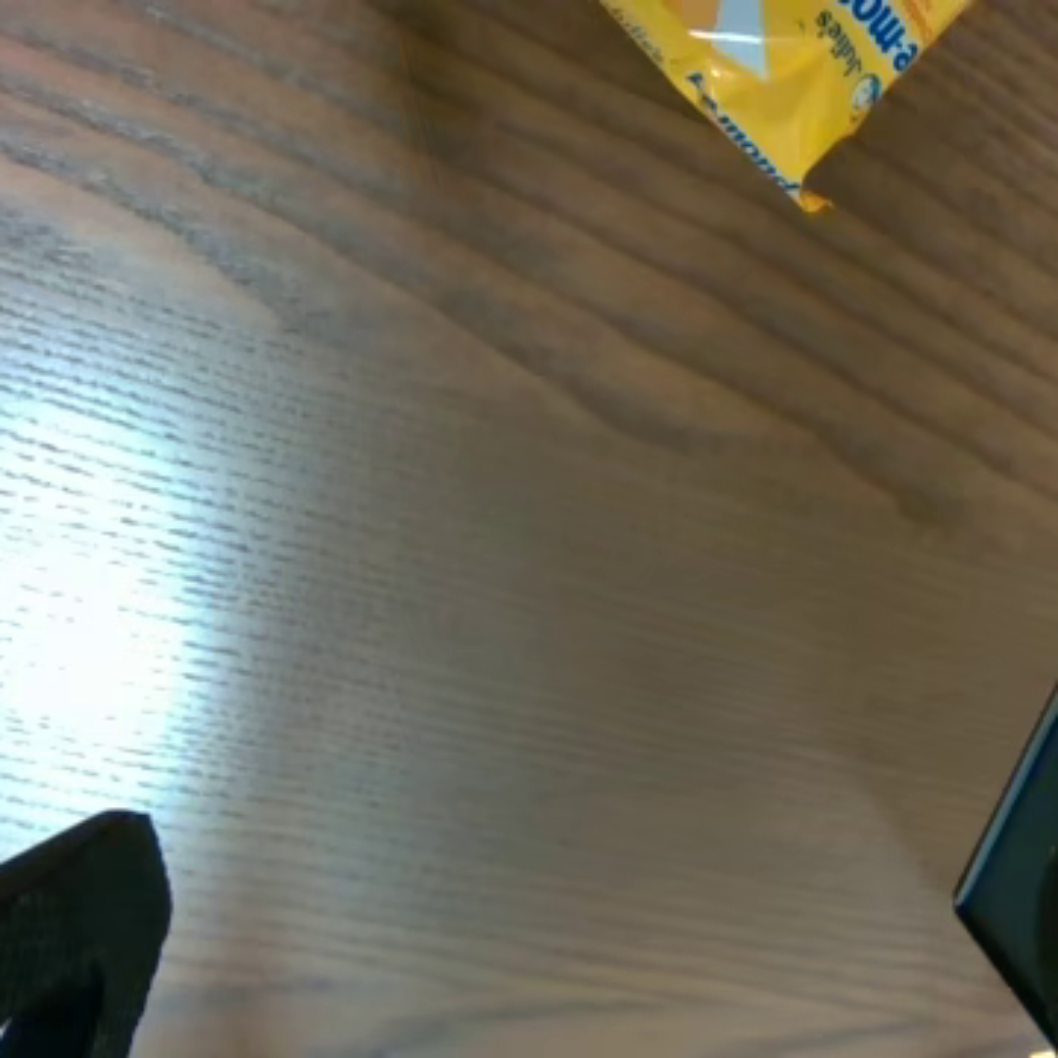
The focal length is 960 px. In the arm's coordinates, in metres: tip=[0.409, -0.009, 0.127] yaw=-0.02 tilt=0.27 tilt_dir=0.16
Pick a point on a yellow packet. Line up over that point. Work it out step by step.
Yellow packet: pixel (780, 63)
Going straight down, the gripper lands at: (433, 445)
Gap right in the image ≈ 0.064 m
Gap up in the image ≈ 0.079 m
Image right, in the arm's axes = (cos(yaw), sin(yaw)) = (cos(-0.02), sin(-0.02)) = (1.000, -0.020)
Image up, in the arm's axes = (-sin(yaw), cos(yaw)) = (0.020, 1.000)
Move = gap right × image right + gap up × image up = 0.064 × (1.000, -0.020) + 0.079 × (0.020, 1.000) = (0.066, 0.078) m
Target = tip + move = (0.409, -0.009) + (0.066, 0.078) = (0.475, 0.069) m
Length of the move = √(0.066² + 0.078²) = 0.102 m
Already lined up (within 0.02 m)? 0.102 ≥ 0.02, so no
